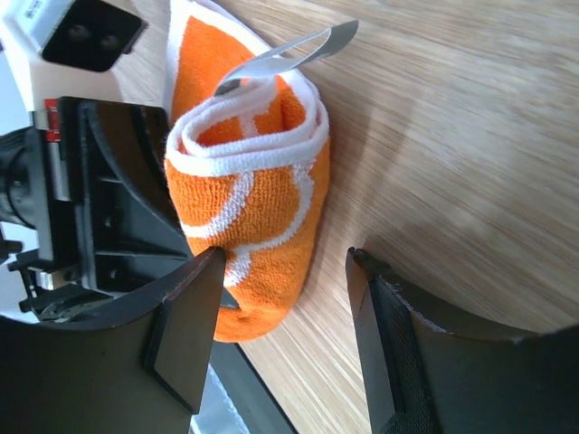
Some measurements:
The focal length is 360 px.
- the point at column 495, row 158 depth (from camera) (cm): 9.3
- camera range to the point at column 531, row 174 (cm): 8.7
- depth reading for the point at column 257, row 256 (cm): 14.4
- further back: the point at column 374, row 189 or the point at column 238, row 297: point at column 238, row 297
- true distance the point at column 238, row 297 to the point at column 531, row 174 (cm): 12.1
